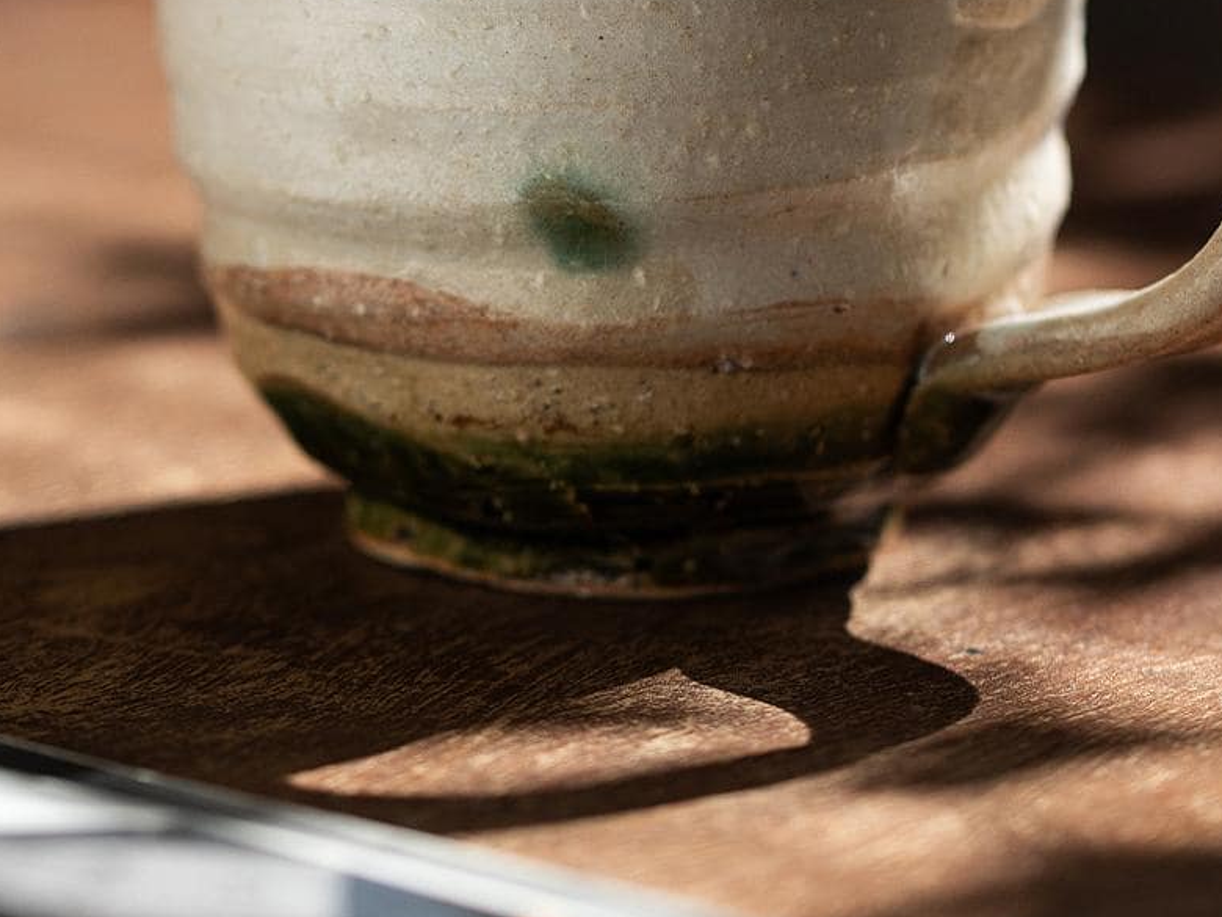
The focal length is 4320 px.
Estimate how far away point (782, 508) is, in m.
0.416
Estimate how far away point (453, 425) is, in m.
0.408
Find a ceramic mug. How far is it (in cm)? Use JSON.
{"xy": [683, 66], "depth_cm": 39.3}
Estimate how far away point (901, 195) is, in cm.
40.2
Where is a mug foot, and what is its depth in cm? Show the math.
Position in the image: (613, 557)
Endpoints: (353, 541), (867, 565)
Size in pixels = sqrt((867 - 353)^2 + (565 - 541)^2) = 515 px
Actual size: about 5.0 cm
Depth = focal length * actual size / size in pixels = 4320 * 5.0 / 515 = 41.9 cm
